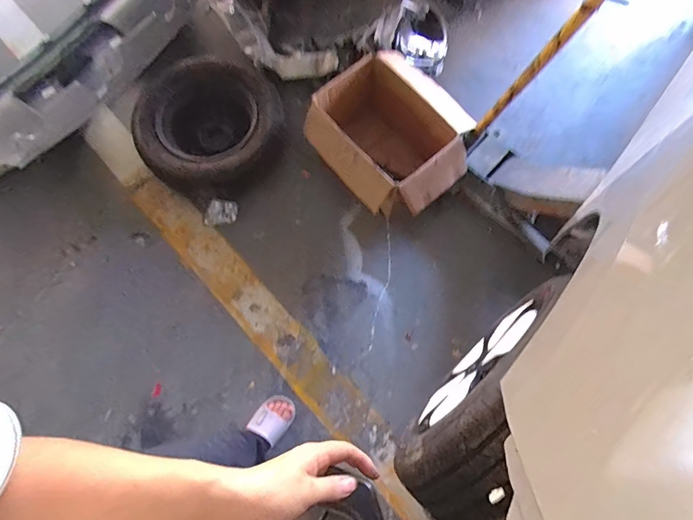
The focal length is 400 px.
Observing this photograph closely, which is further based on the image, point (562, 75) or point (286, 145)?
point (562, 75)

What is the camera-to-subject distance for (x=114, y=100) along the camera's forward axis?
1409 millimetres

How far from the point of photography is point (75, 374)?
134.7cm

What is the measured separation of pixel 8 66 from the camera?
1.597 m

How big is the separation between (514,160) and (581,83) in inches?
22.55

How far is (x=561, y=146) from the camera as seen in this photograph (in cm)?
146.4

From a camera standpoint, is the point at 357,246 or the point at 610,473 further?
the point at 357,246

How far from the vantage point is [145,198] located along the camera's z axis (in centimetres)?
140.2

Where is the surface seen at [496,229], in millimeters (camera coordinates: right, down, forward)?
(505, -101, 1341)

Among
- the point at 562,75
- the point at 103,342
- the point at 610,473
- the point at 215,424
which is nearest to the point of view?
the point at 610,473

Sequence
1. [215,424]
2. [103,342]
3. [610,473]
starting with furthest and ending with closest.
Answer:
[103,342]
[215,424]
[610,473]

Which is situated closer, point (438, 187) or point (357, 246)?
point (438, 187)

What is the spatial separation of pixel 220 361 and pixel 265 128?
0.805m

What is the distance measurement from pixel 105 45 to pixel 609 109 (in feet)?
6.586

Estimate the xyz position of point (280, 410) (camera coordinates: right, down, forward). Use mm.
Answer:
(-202, 462, 1224)

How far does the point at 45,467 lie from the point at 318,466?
24.3cm

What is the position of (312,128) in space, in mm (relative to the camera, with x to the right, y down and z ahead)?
(-109, -423, 1286)

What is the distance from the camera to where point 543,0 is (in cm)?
163.5

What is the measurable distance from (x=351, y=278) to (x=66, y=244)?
39.81 inches

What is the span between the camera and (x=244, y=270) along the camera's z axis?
4.456ft

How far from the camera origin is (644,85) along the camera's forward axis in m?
1.538

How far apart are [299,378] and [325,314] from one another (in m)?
0.216

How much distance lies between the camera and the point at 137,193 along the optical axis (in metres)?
1.380
